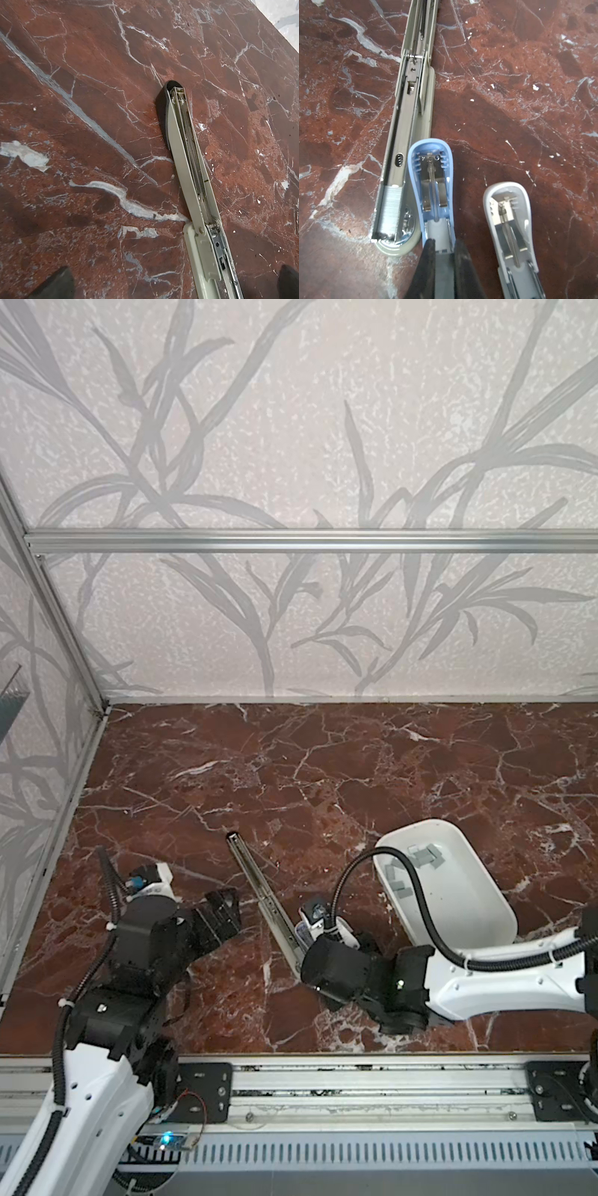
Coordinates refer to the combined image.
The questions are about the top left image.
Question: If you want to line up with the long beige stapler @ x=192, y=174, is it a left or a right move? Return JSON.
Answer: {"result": "right"}

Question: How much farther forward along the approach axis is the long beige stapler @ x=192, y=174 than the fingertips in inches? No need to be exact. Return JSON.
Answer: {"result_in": 4}

